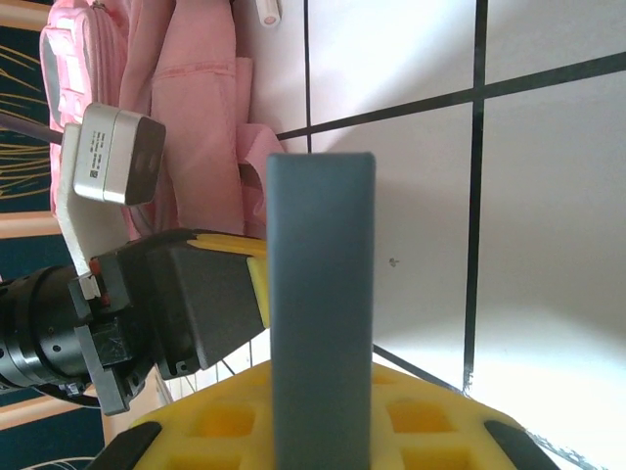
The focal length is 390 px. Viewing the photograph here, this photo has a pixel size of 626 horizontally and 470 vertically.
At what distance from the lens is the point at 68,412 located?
2.440 ft

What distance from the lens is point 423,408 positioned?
69 mm

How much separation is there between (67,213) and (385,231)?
13.7 centimetres

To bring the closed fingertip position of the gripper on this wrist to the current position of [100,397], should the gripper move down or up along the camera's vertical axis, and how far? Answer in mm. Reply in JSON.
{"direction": "down", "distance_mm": 29}

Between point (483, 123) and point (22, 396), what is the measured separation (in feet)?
2.924

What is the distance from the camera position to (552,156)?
0.100 m

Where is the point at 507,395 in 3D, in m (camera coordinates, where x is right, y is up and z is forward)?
(0.060, -0.048, 0.118)

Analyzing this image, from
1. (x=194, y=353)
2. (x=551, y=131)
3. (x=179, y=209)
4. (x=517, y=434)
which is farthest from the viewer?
(x=179, y=209)

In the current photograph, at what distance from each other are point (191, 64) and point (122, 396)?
18.1 centimetres

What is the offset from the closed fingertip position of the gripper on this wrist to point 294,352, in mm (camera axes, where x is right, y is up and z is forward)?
(-4, 19, -41)

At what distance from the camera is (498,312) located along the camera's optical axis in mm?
118

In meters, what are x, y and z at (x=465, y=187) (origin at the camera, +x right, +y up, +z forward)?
(0.049, 0.017, 0.123)

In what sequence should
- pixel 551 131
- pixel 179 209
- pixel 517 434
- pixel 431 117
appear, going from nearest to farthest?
pixel 517 434 → pixel 551 131 → pixel 431 117 → pixel 179 209

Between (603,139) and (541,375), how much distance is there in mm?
65

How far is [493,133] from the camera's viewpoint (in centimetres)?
11.3

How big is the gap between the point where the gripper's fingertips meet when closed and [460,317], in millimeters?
61

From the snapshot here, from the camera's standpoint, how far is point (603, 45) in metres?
0.088

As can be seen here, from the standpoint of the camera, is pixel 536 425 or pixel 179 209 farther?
pixel 179 209

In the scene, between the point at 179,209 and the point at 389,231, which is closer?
the point at 389,231

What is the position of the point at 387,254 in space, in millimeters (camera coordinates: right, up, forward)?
(31, -6, 158)

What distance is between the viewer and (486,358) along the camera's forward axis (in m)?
0.123

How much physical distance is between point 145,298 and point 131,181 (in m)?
0.053

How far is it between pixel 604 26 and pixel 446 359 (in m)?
0.106

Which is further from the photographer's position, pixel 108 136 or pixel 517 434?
pixel 108 136

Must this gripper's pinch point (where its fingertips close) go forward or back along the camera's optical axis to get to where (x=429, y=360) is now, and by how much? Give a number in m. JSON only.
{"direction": "forward", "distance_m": 0.051}

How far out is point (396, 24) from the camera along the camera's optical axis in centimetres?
14.1

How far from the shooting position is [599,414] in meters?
0.096
